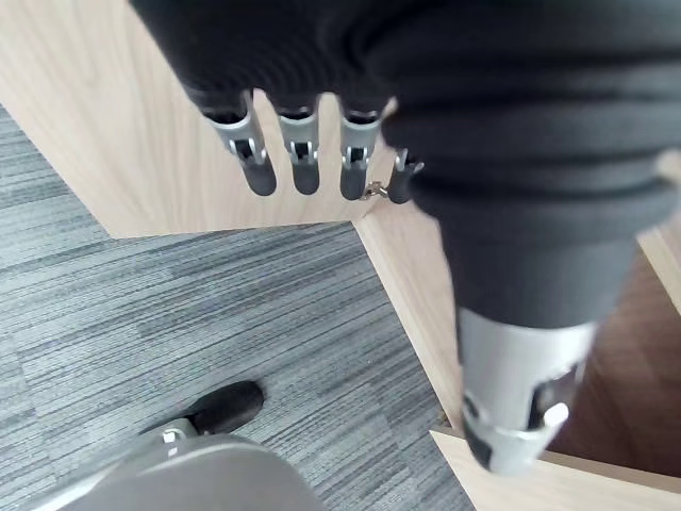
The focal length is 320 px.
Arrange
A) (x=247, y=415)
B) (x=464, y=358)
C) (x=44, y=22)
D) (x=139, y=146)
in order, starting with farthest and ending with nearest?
(x=247, y=415) → (x=139, y=146) → (x=44, y=22) → (x=464, y=358)

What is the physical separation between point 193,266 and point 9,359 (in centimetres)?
26.5

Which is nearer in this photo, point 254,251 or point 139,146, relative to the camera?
point 139,146

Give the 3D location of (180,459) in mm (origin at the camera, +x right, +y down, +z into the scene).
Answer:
(-109, 126, 208)

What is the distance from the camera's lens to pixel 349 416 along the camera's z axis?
0.563 metres

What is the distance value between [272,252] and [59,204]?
34.2 cm

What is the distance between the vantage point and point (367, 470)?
1.794ft

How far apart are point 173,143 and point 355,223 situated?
41.4cm

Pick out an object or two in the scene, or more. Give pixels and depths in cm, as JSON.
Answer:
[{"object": "grey striped carpet", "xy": [212, 309], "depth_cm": 54.3}]

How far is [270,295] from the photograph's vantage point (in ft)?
1.908

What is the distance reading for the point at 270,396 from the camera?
0.532 metres

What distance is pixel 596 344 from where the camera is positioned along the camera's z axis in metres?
0.594

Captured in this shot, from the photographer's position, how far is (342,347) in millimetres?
596

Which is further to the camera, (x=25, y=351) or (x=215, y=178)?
(x=25, y=351)

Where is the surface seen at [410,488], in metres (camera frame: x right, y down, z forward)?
(0.107, 0.391, 0.562)

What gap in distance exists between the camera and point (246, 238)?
59.9 cm

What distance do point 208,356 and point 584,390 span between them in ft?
2.327

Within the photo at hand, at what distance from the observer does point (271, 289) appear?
1.922ft
